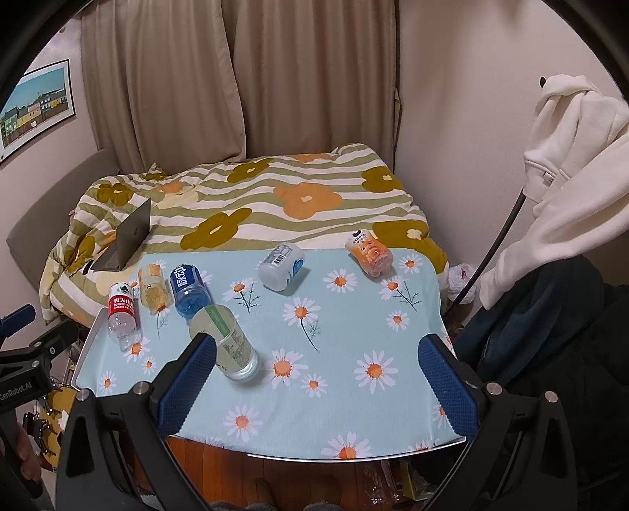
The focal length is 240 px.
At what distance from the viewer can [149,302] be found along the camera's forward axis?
1.282 ft

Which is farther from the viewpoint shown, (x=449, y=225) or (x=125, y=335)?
(x=449, y=225)

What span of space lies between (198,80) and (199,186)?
0.713 metres

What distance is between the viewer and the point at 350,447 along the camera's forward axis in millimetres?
245

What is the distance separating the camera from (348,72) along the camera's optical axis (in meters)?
1.143

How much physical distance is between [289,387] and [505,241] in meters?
0.732

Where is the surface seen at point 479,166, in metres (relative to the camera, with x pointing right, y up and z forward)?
(0.578, 0.357, 0.653)

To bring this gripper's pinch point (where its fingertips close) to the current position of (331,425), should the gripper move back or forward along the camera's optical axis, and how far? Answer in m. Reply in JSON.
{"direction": "forward", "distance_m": 0.141}

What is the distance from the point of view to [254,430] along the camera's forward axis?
263 mm

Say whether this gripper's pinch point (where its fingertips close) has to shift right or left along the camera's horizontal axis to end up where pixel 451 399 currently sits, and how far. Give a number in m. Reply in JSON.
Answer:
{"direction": "right", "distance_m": 0.053}

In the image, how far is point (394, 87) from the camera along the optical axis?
1100 millimetres

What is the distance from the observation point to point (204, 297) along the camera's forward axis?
0.382 meters

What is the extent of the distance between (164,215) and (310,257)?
3.000 feet

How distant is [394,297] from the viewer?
41.7 centimetres

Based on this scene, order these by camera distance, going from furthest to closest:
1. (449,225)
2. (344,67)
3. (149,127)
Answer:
(149,127), (344,67), (449,225)

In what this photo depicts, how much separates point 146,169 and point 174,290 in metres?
1.713

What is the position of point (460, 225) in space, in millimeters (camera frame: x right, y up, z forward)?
(579, 167, 828)

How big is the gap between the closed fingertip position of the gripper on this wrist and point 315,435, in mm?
224

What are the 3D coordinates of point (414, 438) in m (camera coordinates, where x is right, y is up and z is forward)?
(0.132, -0.227, 0.242)

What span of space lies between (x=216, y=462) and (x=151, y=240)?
3.339 ft

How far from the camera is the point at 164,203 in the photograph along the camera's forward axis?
104.3 cm

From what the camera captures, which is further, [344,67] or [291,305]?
[344,67]

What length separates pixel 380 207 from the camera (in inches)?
35.88

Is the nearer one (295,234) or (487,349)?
(487,349)

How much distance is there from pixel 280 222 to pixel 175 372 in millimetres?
838

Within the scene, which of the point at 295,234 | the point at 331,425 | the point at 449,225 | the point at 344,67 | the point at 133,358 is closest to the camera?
the point at 331,425

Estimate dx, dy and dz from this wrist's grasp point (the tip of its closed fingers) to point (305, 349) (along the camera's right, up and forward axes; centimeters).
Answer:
(-1.6, -8.8, 22.6)
